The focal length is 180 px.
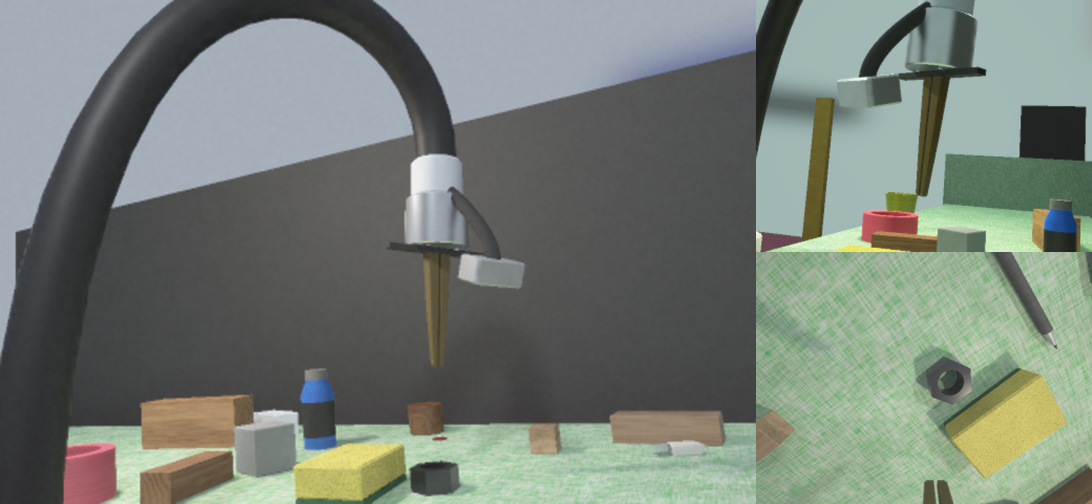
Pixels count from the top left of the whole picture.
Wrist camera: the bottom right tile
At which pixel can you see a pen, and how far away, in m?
(1022, 286), 0.165 m

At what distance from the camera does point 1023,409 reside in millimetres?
169

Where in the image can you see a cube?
(763,436)

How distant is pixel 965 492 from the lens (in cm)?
22.9

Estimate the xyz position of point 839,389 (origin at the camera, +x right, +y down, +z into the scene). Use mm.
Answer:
(-85, 12, 173)

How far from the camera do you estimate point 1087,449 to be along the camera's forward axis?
238 millimetres

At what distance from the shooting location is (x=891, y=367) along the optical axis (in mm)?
175

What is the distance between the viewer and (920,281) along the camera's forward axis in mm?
161

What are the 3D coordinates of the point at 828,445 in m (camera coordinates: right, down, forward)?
(-0.105, 0.075, 0.186)

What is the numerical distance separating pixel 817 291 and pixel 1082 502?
0.375 m

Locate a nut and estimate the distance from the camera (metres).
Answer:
(955,389), 0.179 metres

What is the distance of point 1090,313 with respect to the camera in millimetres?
191

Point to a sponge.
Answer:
[1005, 420]

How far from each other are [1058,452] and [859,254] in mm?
311

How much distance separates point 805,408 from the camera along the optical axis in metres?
0.173

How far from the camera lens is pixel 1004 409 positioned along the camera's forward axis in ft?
0.544
